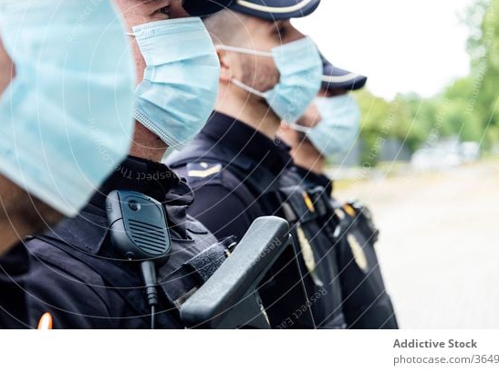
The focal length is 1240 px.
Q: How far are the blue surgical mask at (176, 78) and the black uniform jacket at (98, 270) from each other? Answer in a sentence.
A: The distance of the blue surgical mask at (176, 78) from the black uniform jacket at (98, 270) is about 20.7 centimetres.
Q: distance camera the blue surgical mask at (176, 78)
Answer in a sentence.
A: The estimated depth of the blue surgical mask at (176, 78) from the camera is 117.4 centimetres.
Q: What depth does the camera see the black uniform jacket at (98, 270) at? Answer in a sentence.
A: Along the camera's viewing axis, the black uniform jacket at (98, 270) is 107.6 centimetres out.
